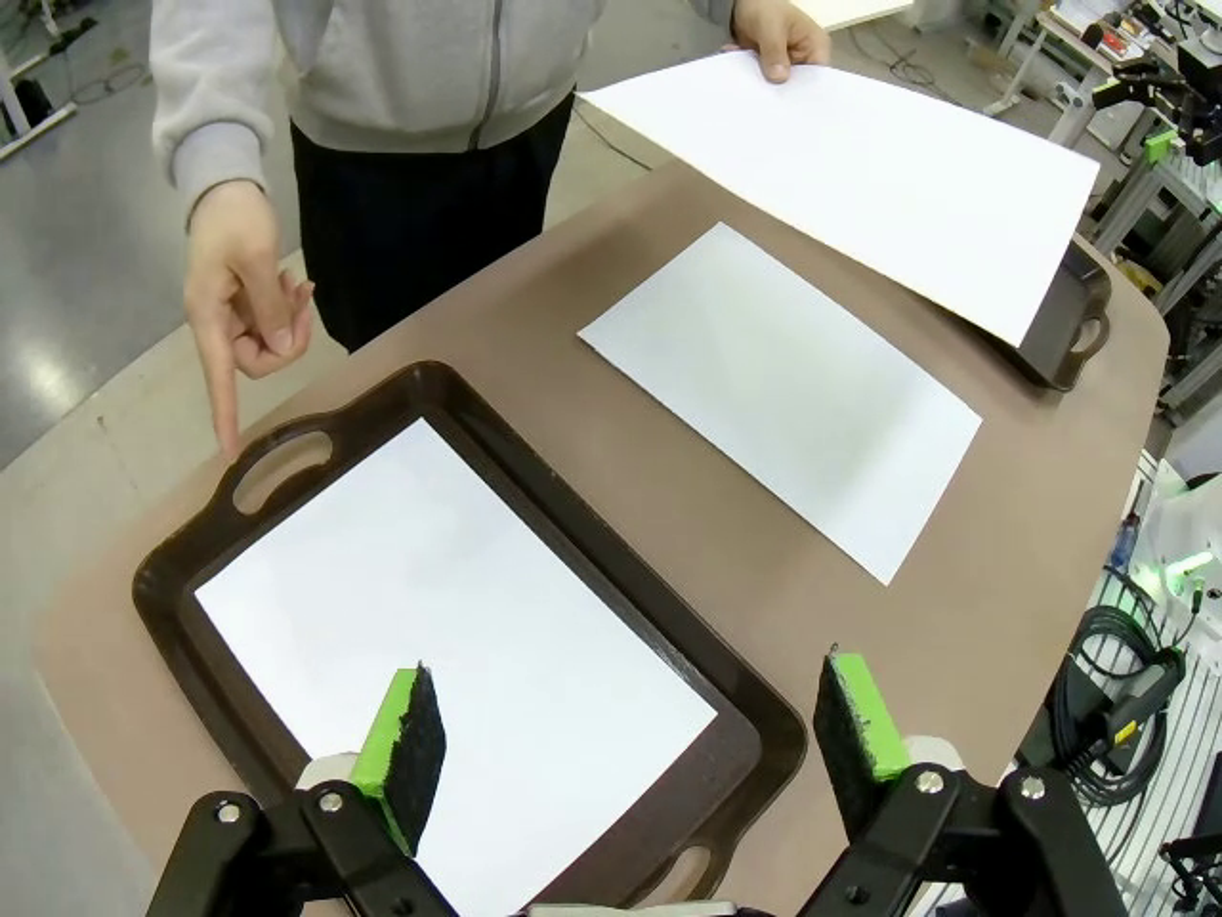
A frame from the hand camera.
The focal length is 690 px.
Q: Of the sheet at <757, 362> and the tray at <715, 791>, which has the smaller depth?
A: the tray
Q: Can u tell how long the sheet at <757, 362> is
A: approx. 31.2 cm
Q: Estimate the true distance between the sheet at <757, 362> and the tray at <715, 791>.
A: approx. 34.3 cm
